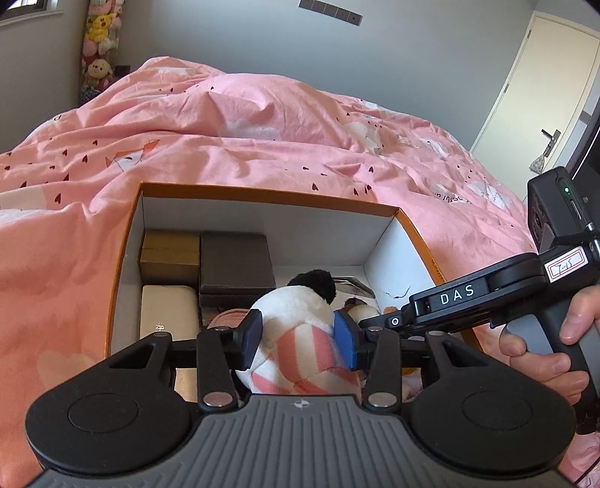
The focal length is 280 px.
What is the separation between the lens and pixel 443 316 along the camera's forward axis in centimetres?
14.6

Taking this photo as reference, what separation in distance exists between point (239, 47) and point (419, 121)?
4.141ft

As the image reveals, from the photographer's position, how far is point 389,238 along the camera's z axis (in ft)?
1.149

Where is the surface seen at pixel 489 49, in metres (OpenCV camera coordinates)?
(1.594, -1.694, 1.477)

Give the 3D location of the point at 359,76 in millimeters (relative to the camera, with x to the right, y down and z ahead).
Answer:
(425, -1265, 1720)

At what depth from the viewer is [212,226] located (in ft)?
0.922

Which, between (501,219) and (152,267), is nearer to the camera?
(152,267)

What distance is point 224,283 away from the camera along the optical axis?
248mm

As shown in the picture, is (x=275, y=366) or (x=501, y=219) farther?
(x=501, y=219)

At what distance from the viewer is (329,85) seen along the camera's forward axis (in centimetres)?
175.7

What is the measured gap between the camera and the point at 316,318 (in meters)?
0.146

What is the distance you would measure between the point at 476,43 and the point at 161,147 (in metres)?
2.481

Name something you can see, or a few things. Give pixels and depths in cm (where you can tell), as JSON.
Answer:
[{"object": "rumpled pink duvet", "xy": [263, 143], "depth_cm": 55.0}, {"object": "tan carton", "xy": [171, 255], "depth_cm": 24.7}, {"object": "matt dark grey box", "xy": [236, 263], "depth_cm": 26.9}, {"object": "flat cream case", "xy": [169, 312], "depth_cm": 23.7}, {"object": "soft panda toy", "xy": [296, 323], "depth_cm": 14.3}, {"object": "pale door", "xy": [540, 86]}]

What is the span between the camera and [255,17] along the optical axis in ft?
4.363

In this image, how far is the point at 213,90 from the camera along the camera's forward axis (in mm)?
601

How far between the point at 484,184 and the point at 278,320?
1.080 meters

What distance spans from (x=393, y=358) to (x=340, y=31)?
2073 mm

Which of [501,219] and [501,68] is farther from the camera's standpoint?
[501,68]
